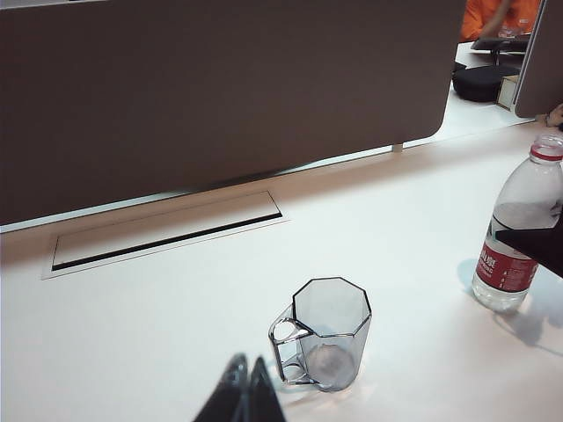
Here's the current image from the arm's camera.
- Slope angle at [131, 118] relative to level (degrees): 86
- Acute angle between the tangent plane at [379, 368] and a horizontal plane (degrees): 0
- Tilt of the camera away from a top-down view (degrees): 55
